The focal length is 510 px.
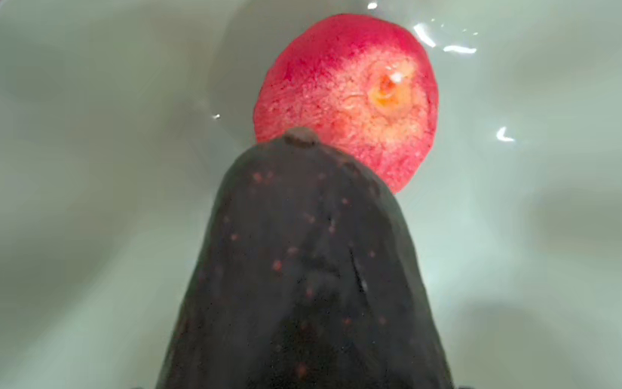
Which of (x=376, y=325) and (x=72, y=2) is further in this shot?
(x=72, y=2)

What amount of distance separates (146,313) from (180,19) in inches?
3.33

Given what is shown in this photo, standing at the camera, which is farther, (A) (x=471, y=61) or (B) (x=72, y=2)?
(A) (x=471, y=61)

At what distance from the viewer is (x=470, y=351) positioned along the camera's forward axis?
200 millimetres

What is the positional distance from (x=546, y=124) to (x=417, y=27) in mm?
59

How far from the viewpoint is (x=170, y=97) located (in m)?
0.16

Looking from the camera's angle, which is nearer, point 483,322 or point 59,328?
point 59,328

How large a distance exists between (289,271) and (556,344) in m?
0.14

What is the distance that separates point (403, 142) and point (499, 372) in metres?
0.10

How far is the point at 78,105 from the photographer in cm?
13.5

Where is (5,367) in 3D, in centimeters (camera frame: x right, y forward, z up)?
(-7.5, 12.9, -3.9)

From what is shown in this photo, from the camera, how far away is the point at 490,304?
0.20m

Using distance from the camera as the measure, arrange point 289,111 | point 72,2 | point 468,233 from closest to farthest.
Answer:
point 72,2 → point 289,111 → point 468,233

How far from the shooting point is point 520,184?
0.20m

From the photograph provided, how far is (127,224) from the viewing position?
156mm

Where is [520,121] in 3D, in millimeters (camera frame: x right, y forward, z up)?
(80, 193, 27)

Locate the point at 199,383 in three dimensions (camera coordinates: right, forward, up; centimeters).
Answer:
(-1.8, 8.3, -2.7)

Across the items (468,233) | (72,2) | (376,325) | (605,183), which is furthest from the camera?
(468,233)

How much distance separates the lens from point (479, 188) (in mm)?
202

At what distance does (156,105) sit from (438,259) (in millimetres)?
120

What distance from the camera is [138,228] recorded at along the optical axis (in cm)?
15.9

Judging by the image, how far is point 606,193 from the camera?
0.601ft

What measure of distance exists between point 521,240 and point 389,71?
0.318 feet
